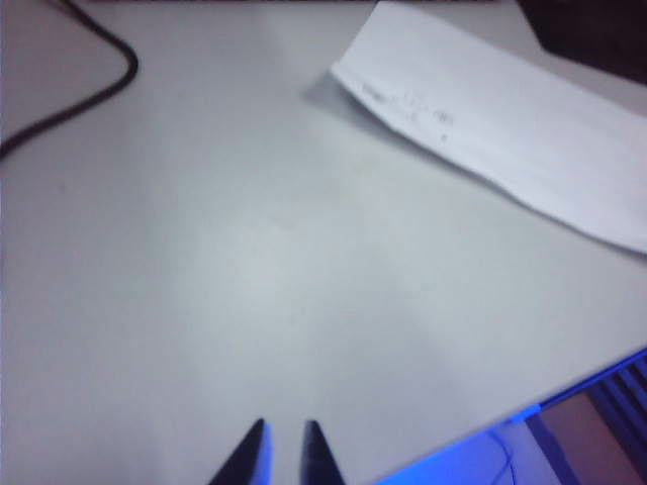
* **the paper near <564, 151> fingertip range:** 0.34 metres
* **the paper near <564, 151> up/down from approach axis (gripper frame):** 0.03 metres down
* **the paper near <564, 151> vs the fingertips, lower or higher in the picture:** higher
